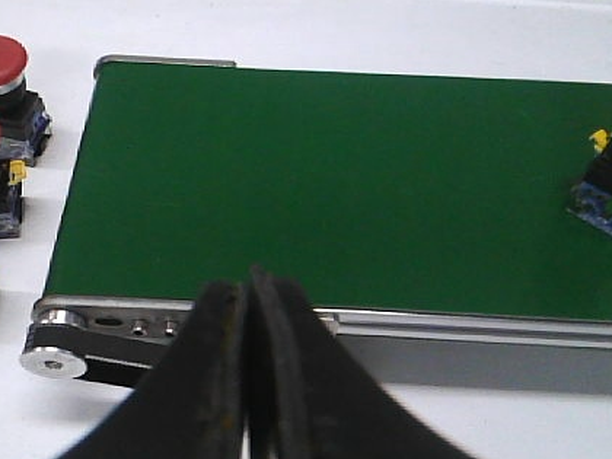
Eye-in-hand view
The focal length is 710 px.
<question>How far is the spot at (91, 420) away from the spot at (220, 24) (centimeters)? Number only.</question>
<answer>30.0</answer>
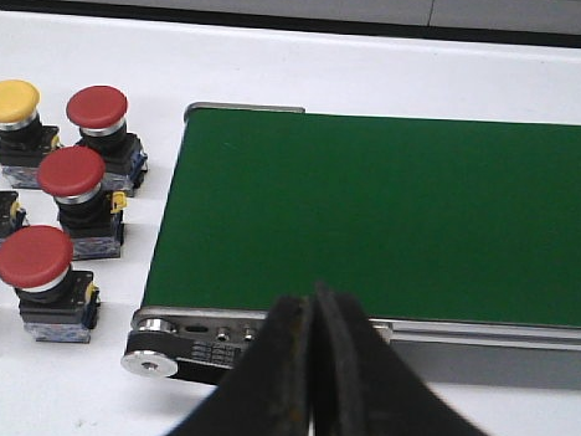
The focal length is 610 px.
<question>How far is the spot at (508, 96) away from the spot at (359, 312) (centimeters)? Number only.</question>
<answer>45.9</answer>
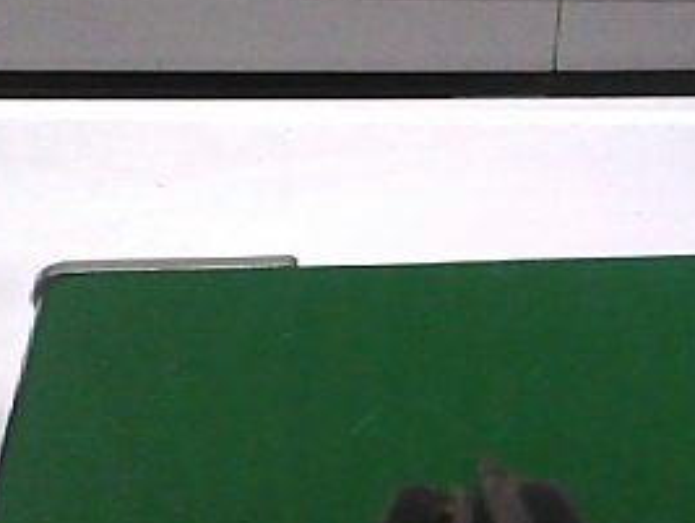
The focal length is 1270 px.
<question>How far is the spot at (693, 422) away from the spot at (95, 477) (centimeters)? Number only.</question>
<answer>16.2</answer>
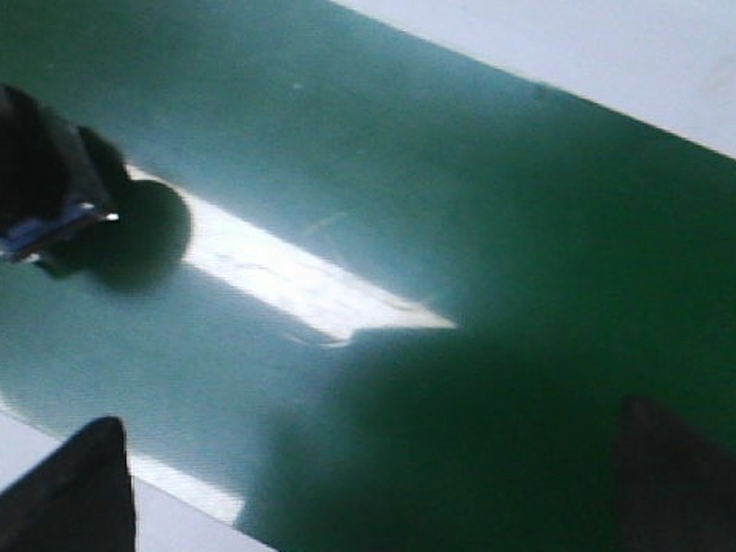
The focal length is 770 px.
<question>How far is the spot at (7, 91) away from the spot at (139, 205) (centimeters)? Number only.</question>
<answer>5.2</answer>
